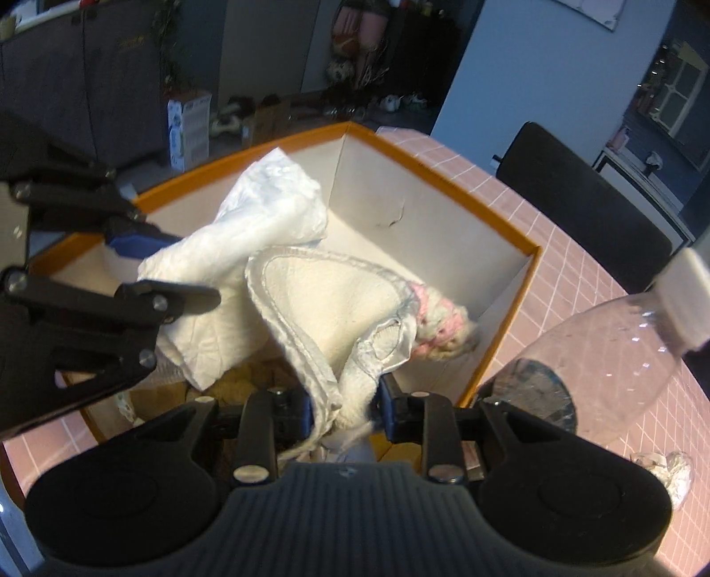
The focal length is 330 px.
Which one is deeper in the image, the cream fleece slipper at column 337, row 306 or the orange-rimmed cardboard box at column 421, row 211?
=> the orange-rimmed cardboard box
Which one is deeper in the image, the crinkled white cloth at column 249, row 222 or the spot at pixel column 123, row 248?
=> the crinkled white cloth at column 249, row 222
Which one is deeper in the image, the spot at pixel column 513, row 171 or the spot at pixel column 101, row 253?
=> the spot at pixel column 513, row 171
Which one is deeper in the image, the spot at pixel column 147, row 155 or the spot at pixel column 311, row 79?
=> the spot at pixel column 311, row 79
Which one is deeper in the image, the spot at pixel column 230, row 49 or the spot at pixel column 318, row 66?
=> the spot at pixel column 318, row 66
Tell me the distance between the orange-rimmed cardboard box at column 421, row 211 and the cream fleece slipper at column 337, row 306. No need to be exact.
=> 17 centimetres
